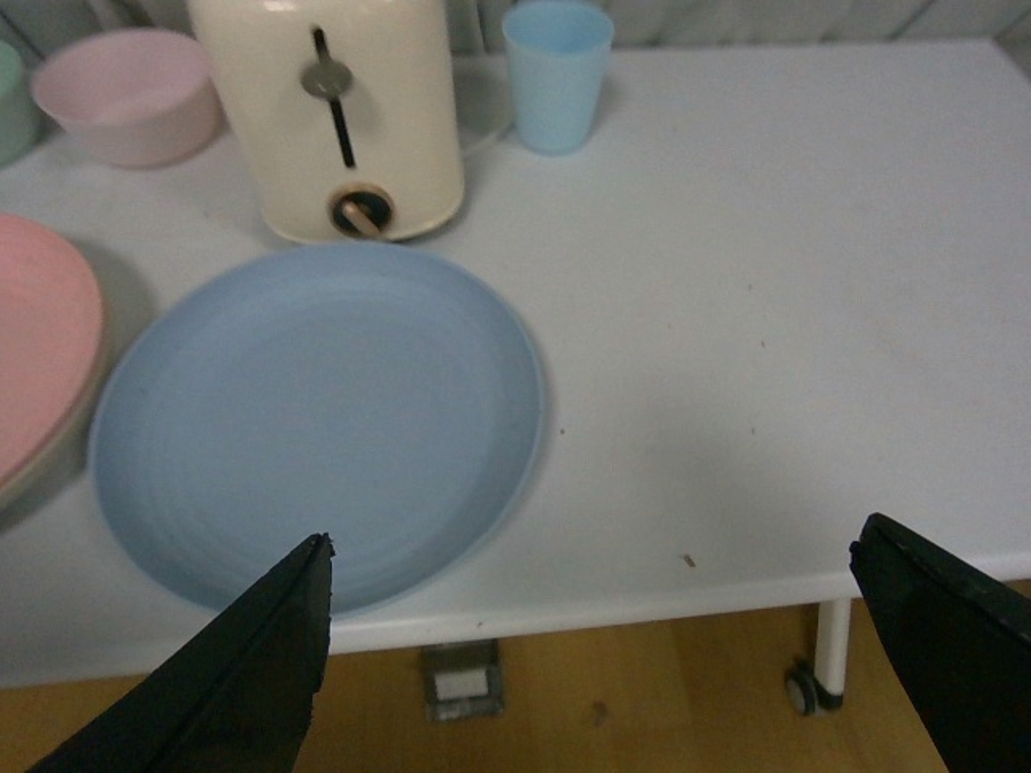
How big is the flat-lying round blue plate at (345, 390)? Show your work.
True span ≈ 22.4 cm
Edge pixels: (115, 532), (523, 328)
Span in the image = √((523 − 115)² + (532 − 328)²) = 456 px
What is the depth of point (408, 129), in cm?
35.7
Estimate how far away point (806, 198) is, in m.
0.473
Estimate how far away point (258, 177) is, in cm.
37.9
